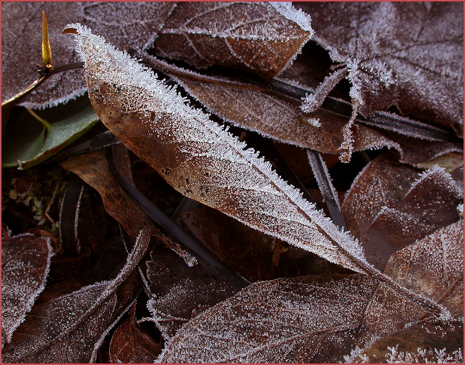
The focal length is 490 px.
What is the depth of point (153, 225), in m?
0.10
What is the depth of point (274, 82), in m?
0.10
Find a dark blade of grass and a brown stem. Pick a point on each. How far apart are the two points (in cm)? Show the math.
Dark blade of grass: at (345, 110), depth: about 10.0 cm
Brown stem: at (191, 74), depth: about 9.7 cm
Offset in the image plane: about 3.2 cm
Depth offset = 10.0 - 9.7 = 0.3 cm
Straight-line distance = sqrt(offset in the image plane^2 + depth offset^2) = sqrt(3.2^2 + 0.3^2) = 3.2 cm
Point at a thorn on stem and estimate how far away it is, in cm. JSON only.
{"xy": [45, 48], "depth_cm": 9.1}
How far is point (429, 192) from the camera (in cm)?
10.1
